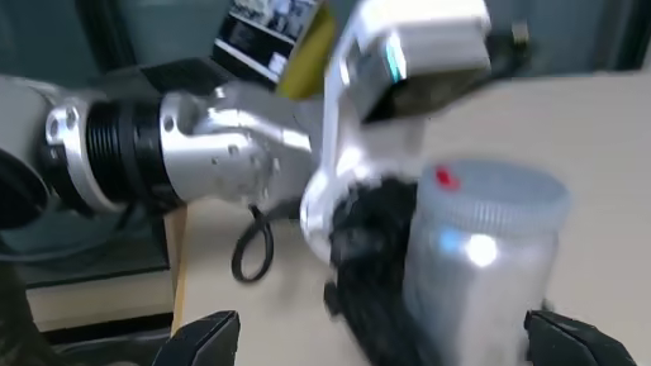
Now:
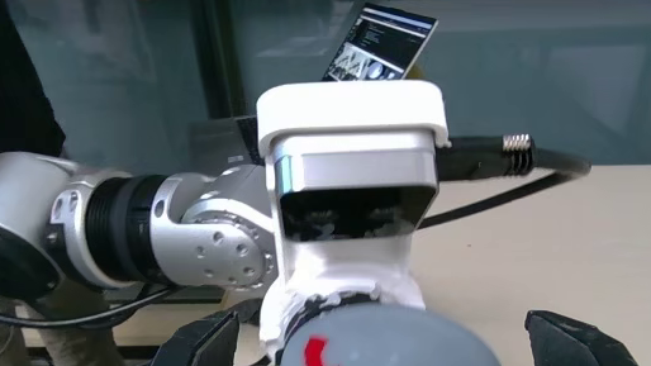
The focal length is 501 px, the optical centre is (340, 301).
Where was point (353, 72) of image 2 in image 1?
[259, 10]
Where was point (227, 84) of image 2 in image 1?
[113, 37]
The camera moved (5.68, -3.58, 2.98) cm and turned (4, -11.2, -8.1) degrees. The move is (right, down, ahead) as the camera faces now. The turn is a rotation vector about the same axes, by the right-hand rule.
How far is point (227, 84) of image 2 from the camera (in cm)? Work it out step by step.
In image 1: (113, 37)
Lens distortion: small
Corrected for the turn = (113, 37) rotated by (-4, 11.2, 8.1) degrees = (261, 74)
Disparity in x = 261 − 227 = 34 px
Pixels from centre = 261 − 340 = -79 px
Depth = (focal length × move right − pixels from centre × move ahead) / disparity = (501 × 5.68 − (-79) × 2.98) / 34 = (2845.68 − (-235.42)) / 34 = 3081.1 / 34 = 90.6 cm
